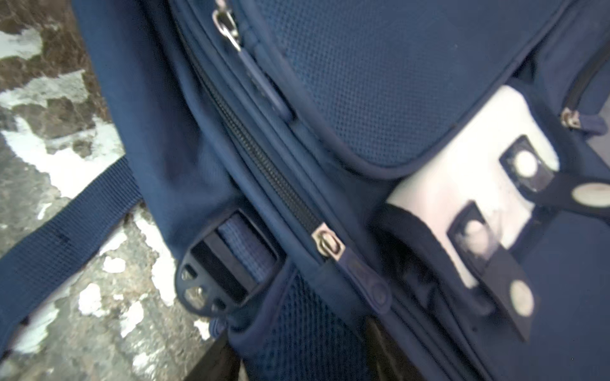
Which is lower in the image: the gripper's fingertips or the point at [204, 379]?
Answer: The point at [204, 379]
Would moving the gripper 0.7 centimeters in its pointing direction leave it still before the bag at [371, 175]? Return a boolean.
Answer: True
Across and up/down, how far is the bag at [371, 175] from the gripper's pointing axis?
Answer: 1.1 inches right; 2.1 inches up
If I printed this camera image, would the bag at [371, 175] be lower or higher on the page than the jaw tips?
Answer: Higher
